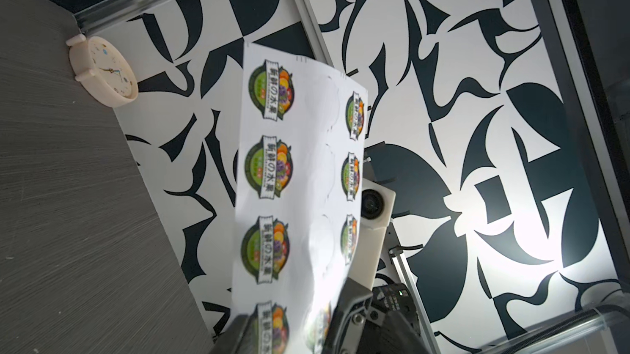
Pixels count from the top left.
axial distance tip to the sticker sheet @ 304,103: 48 mm
Cam view up-or-down from the gripper's centerline for the sticker sheet @ 304,103: up
the sticker sheet @ 304,103 lateral offset from the gripper axis: 4 mm left
